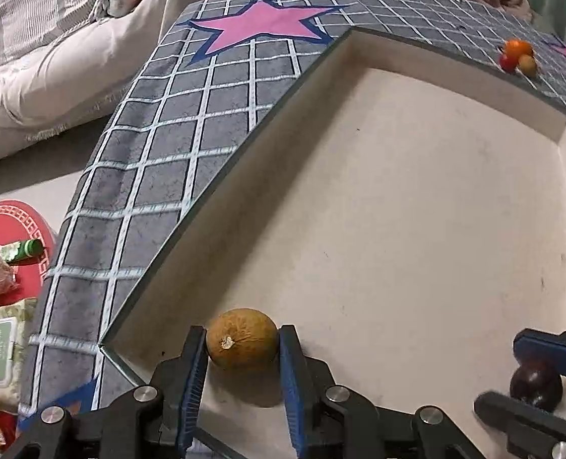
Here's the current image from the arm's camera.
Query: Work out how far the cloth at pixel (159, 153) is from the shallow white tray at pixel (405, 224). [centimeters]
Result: 16.6 centimeters.
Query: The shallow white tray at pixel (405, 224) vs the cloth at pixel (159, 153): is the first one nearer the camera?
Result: Yes.
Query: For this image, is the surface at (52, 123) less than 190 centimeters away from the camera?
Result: Yes.
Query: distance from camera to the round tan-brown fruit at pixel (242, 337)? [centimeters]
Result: 10.3 centimeters.
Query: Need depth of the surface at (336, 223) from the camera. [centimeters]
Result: 15.7 centimeters.
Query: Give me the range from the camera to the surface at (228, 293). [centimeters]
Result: 14.0 centimeters.
